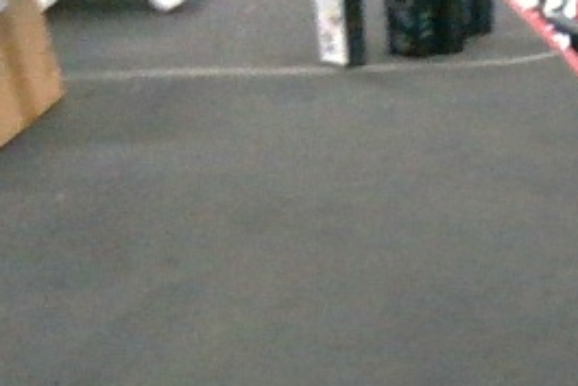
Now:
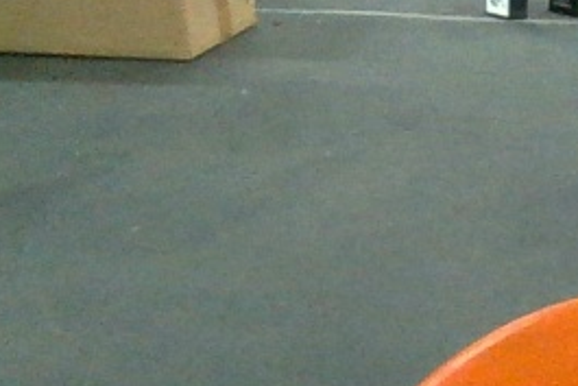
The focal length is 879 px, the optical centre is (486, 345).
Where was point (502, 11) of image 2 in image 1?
[339, 59]
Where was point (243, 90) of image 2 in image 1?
[59, 195]
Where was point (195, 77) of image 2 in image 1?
out of view
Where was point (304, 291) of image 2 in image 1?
out of view
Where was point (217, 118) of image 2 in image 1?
[32, 241]
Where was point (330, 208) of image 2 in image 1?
[187, 362]
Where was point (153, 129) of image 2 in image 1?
out of view
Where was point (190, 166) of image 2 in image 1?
[8, 318]
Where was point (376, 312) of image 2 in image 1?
out of view
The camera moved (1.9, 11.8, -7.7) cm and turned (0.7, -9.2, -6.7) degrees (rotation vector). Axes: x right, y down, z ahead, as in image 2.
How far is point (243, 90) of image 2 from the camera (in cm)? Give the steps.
In image 1: (59, 195)
Lens distortion: small
Without the rotation = (59, 195) rotated by (-0.7, 9.2, 6.7) degrees = (241, 177)
Parallax in y = 177 − 90 = 87 px
Pixels from centre = 177 − 345 = -168 px
Depth = (focal length × move down − pixels from centre × move ahead) ÷ parallax = (879 × 11.8 − (-168) × (-7.7)) ÷ 87 = (10372.2 − 1293.6) ÷ 87 = 9078.6 ÷ 87 = 104.4 cm
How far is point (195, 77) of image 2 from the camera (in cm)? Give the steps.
In image 1: out of view, so can't triangulate
Depth by eye ≈ 108.5 cm
